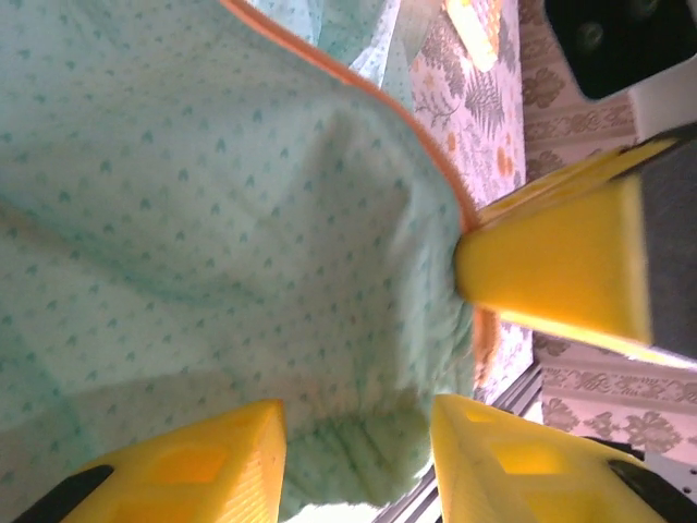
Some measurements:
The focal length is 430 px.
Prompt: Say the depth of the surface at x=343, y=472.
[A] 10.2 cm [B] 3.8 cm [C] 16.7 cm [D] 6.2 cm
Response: [A] 10.2 cm

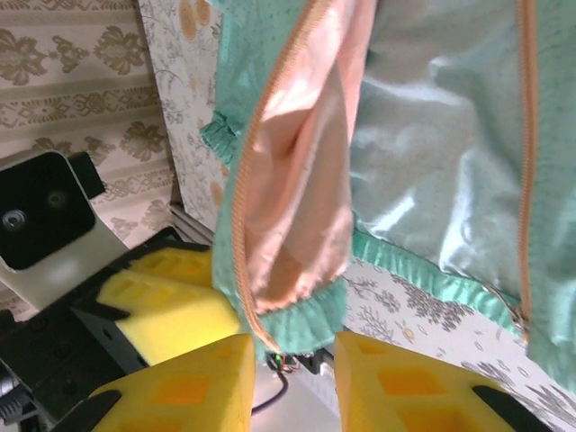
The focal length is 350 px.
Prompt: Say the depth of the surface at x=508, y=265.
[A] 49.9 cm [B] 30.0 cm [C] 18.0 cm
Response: [C] 18.0 cm

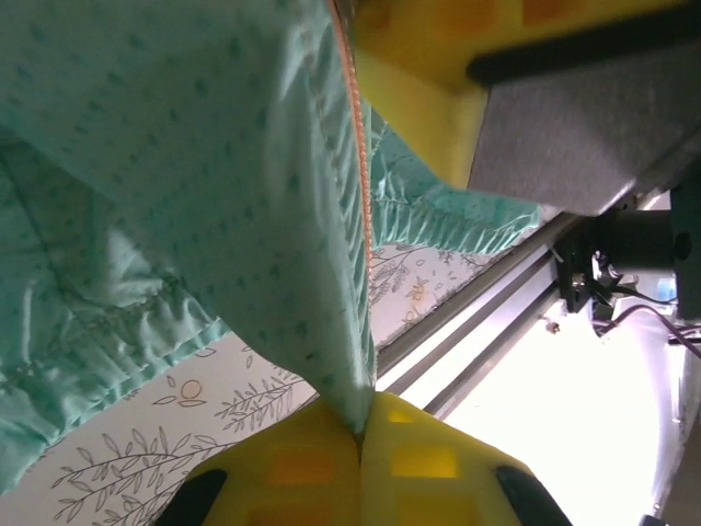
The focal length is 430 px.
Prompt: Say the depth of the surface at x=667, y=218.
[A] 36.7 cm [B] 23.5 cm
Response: [A] 36.7 cm

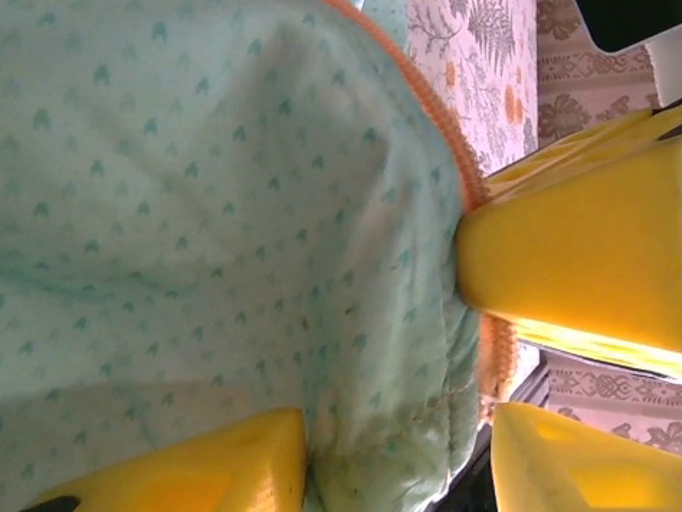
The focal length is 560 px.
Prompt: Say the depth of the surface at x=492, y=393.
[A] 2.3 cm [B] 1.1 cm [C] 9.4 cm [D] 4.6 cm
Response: [C] 9.4 cm

